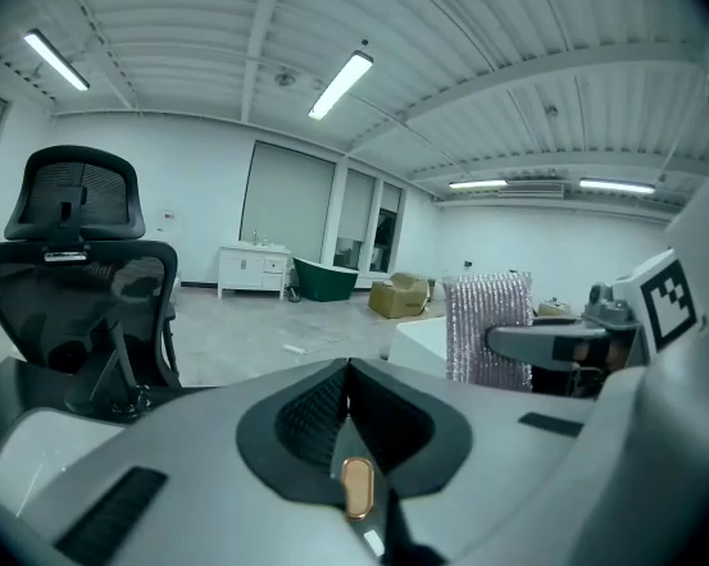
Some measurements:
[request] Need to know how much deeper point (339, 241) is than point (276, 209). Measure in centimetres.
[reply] 92 cm
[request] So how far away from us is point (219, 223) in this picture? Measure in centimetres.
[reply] 245 cm
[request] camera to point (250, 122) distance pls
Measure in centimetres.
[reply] 210 cm
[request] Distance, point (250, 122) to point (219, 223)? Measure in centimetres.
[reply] 163 cm
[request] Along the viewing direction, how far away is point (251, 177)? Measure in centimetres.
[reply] 258 cm
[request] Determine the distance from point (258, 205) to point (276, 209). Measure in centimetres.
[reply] 31 cm
